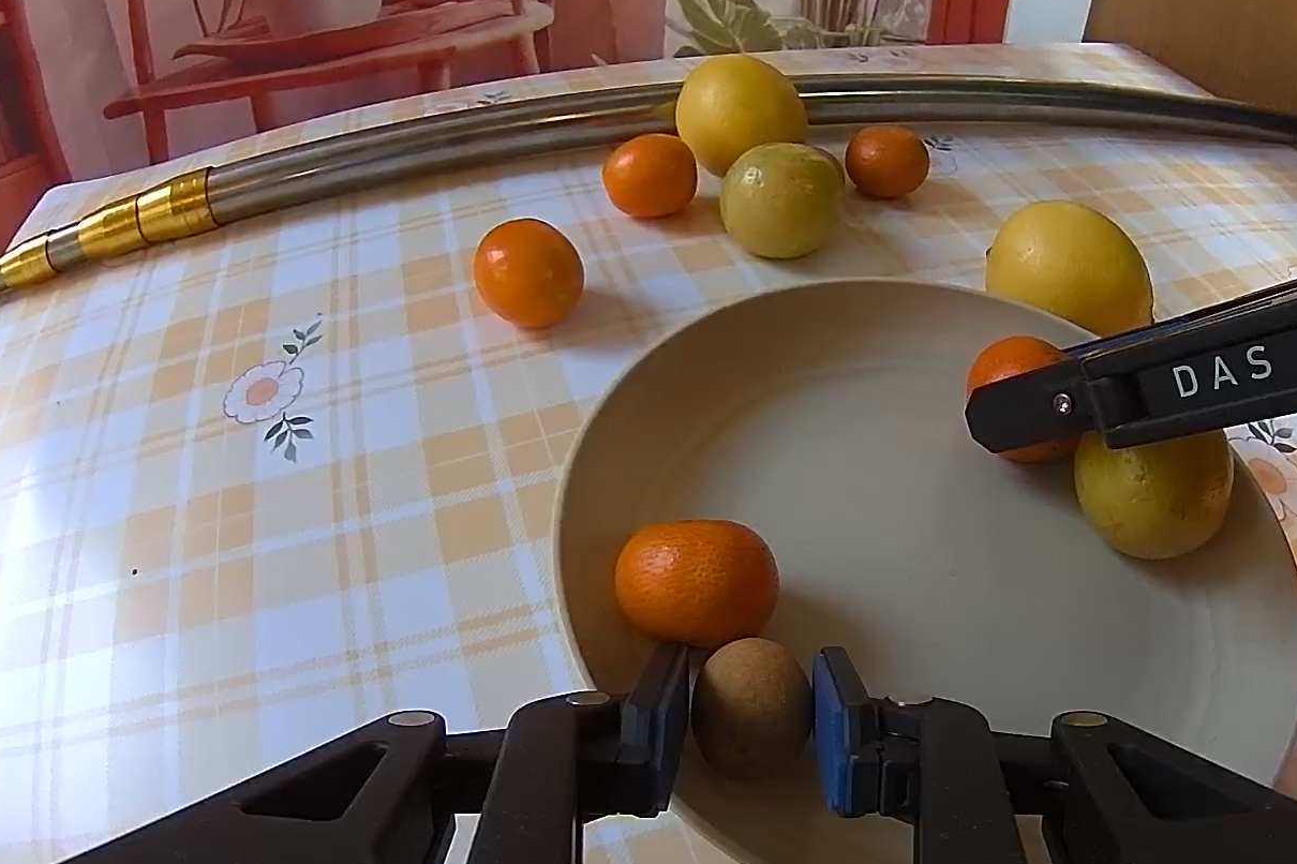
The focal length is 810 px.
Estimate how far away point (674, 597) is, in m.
0.16
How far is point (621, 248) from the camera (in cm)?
30.6
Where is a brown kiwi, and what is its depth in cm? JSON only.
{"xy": [748, 705], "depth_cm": 13.5}
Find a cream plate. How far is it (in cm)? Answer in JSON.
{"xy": [867, 414], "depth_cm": 24.2}
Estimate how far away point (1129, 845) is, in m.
0.06
